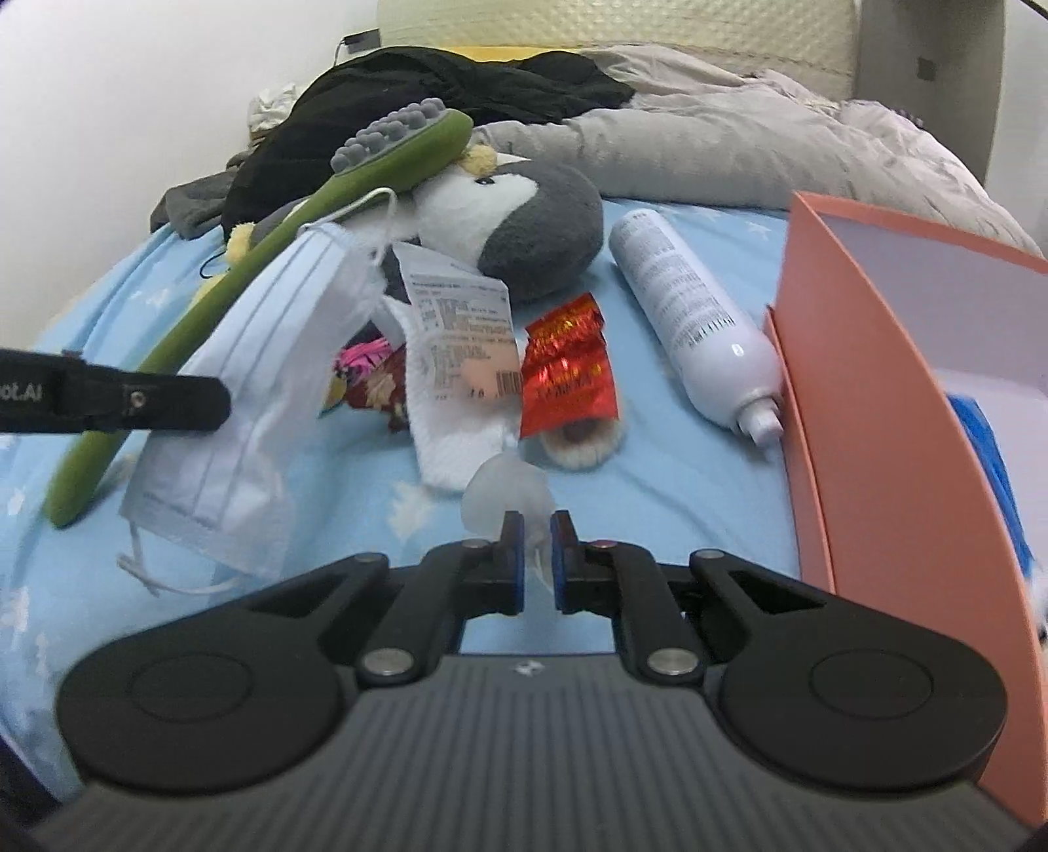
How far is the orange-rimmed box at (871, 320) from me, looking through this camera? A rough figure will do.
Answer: 6 inches.
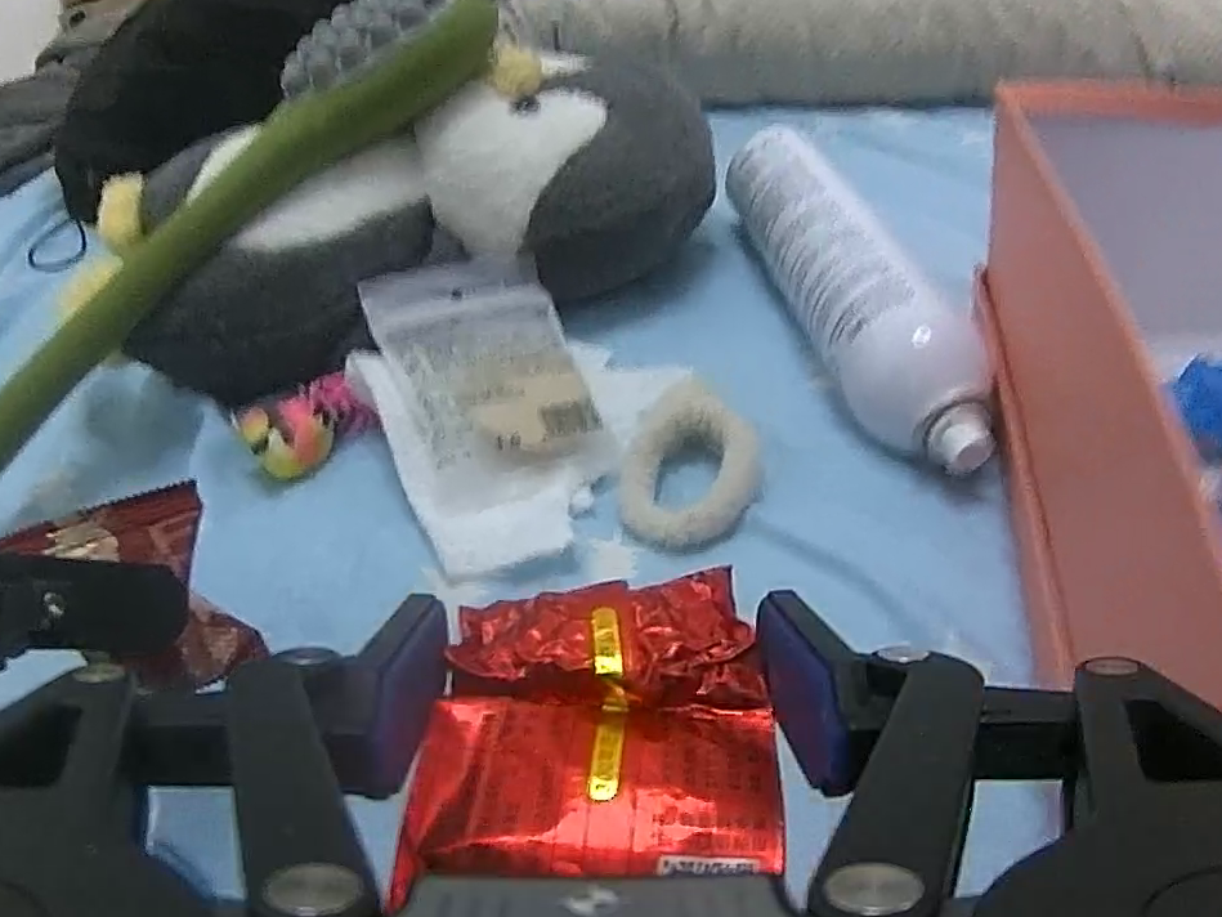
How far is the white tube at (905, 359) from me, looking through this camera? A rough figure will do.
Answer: 13 inches.
